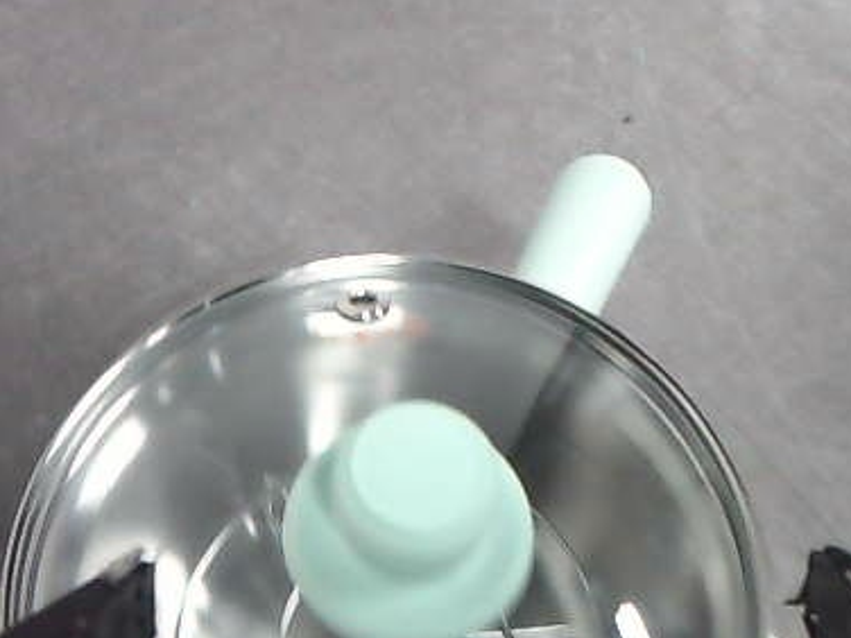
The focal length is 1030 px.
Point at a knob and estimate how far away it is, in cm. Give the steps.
Pixel: (408, 514)
Endpoints: (306, 605), (511, 468)
Size in the image = √((511 − 306)² + (605 − 468)²) = 247 px
Physical size ≈ 4.7 cm
Depth = focal length × physical size ÷ size in the image = 1030 × 4.7 ÷ 247 = 19.6 cm
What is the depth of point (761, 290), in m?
0.464
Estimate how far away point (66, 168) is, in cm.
45.1
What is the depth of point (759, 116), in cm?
52.7
